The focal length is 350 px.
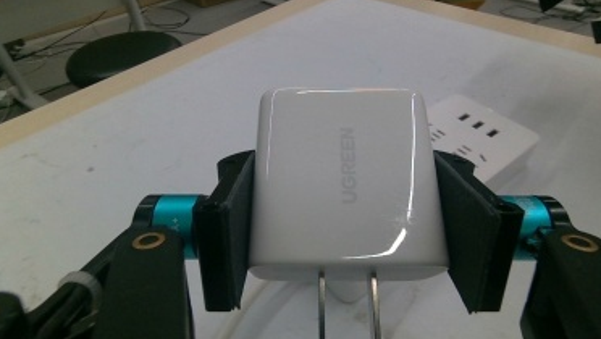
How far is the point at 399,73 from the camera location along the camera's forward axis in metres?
0.436

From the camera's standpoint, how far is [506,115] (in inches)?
14.47

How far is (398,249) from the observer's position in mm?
86

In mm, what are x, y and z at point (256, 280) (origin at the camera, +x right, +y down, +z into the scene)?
(-28, 69, 218)

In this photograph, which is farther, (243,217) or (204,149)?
(204,149)

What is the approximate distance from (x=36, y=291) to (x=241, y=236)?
0.212 m

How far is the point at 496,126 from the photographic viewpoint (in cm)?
29.6

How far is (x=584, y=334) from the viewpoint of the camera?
5.2 cm

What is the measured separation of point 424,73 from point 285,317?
0.352m

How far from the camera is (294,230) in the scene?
89 millimetres

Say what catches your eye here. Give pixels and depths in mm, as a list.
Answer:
- charger [343,188]: 93 mm

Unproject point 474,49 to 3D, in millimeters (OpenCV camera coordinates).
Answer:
(249, -172, 494)

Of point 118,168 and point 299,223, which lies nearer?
point 299,223

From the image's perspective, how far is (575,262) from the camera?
0.205 ft

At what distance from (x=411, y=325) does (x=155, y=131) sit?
28.0 cm

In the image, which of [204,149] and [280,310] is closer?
[280,310]

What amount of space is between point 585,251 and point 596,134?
0.373 m

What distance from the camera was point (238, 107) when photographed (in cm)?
37.5
